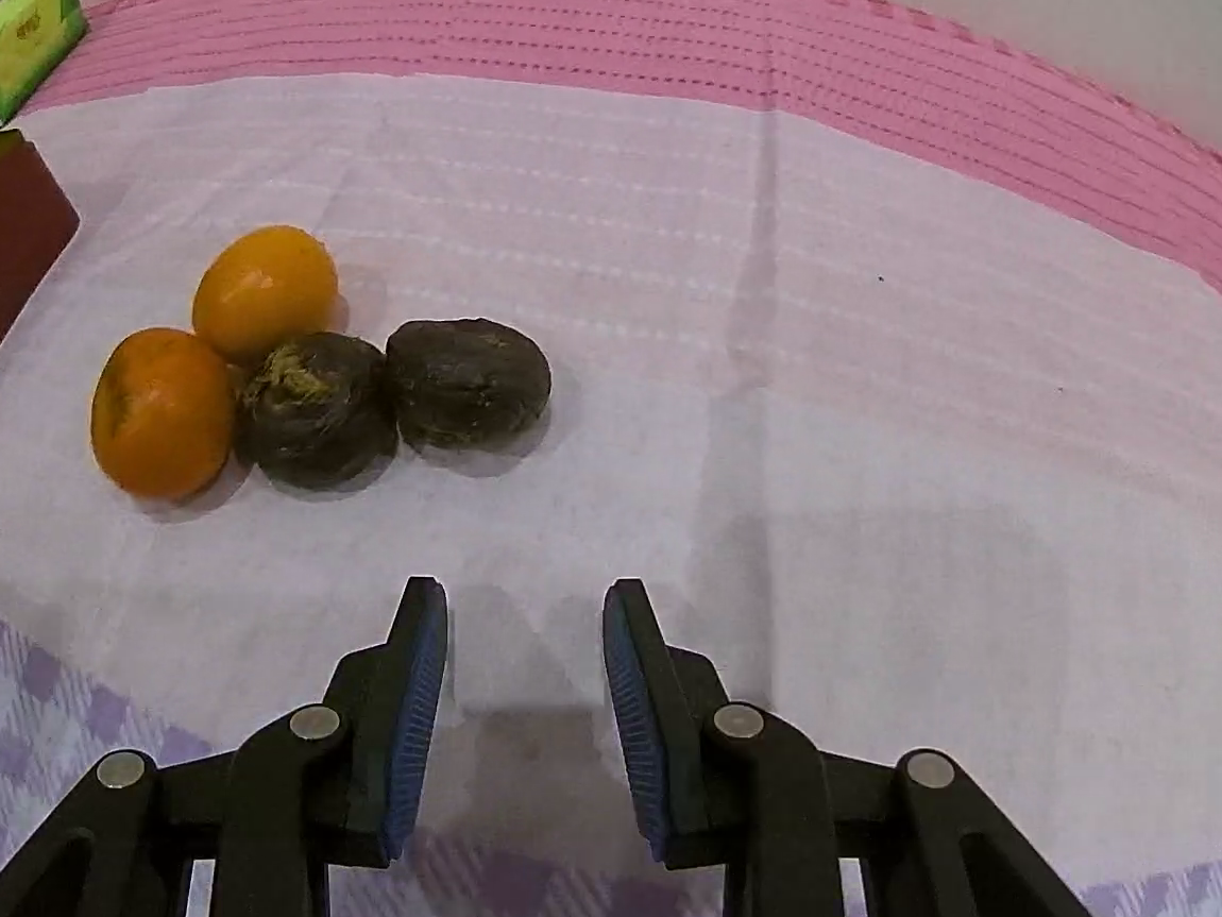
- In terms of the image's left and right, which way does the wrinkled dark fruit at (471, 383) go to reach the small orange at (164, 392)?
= left
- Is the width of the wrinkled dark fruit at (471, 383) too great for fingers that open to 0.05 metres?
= no
